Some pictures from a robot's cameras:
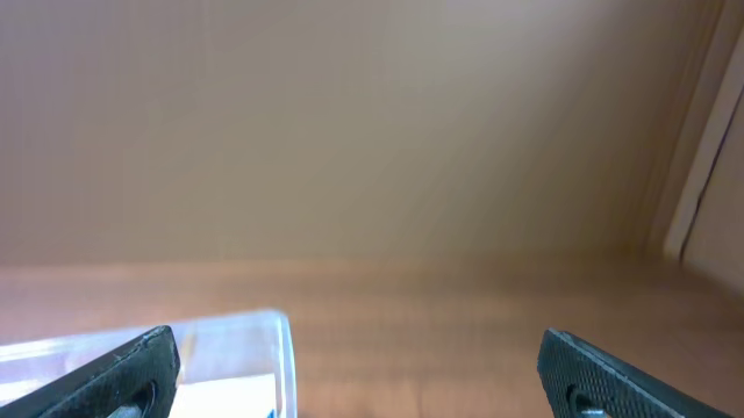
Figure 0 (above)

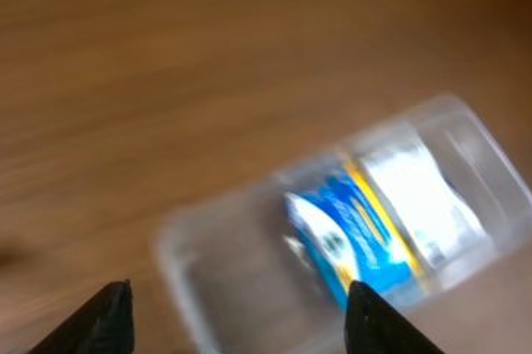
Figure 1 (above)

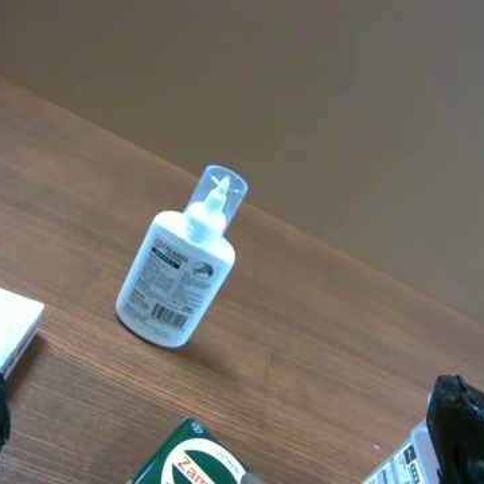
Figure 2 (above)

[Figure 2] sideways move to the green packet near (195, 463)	Left: 0.5 inches
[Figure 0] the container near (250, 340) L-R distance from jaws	Left: 4.2 inches
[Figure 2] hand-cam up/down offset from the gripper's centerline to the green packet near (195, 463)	Down: 5.6 inches
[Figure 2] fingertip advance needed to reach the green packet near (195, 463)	3.6 inches
